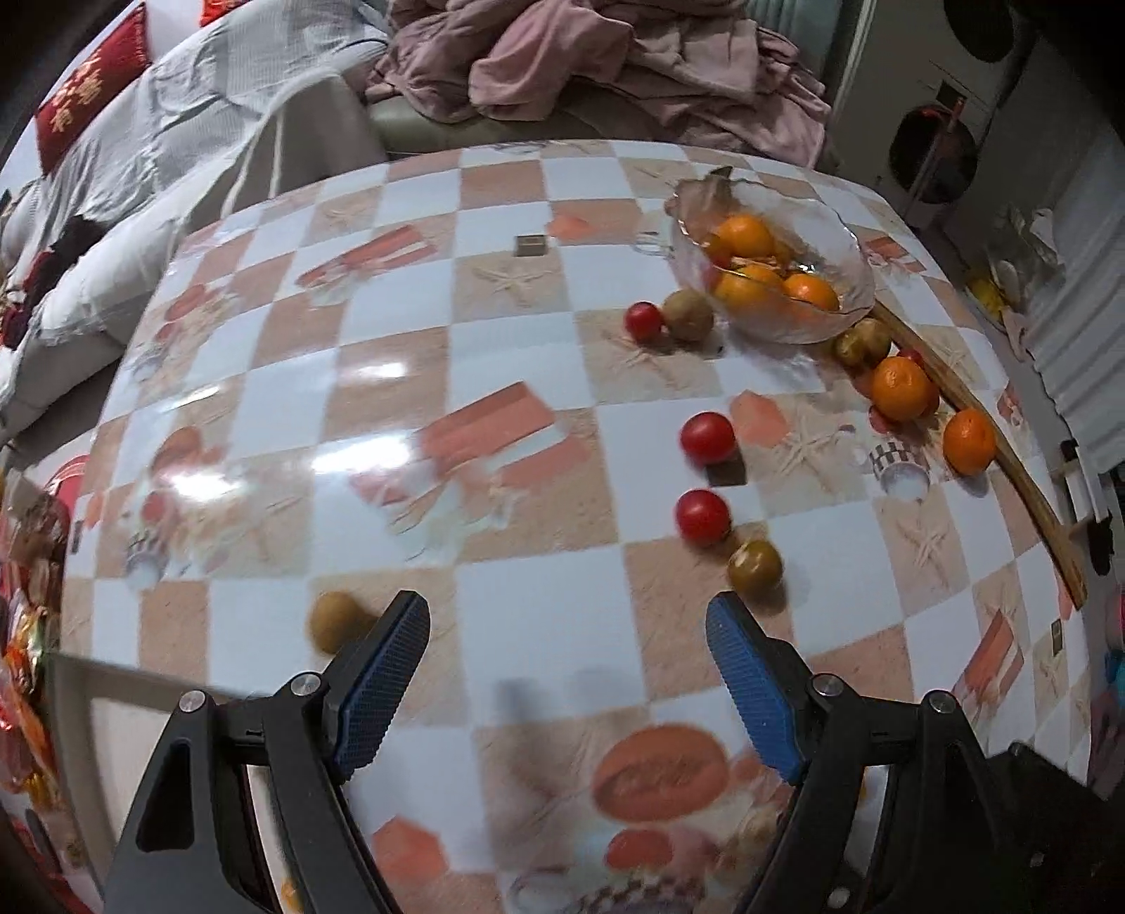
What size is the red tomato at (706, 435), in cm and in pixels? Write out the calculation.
Actual size ≈ 2.2 cm
Opposite edges: (701, 412), (713, 463)
Size in pixels = sqrt((713 - 701)^2 + (463 - 412)^2) = 52 px
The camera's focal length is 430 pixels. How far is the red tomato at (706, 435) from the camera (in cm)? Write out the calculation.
Distance from the camera = focal length * actual size / size in pixels = 430 * 2.2 / 52 = 18.2 cm
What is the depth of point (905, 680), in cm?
14.3
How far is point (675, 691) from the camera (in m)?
0.15
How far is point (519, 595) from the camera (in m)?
0.16
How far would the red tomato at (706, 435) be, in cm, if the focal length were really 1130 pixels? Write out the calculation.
Distance from the camera = focal length * actual size / size in pixels = 1130 * 2.2 / 52 = 47.8 cm
